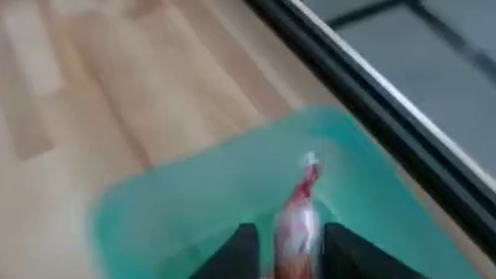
1. In this wrist-cam shot, is the green tray at (192, 204) on the left or the right side of the fingers?
left
2. How far ahead, along the approach direction, is the green tray at (192, 204) from the gripper fingers (cm)? Just the number.
9.2
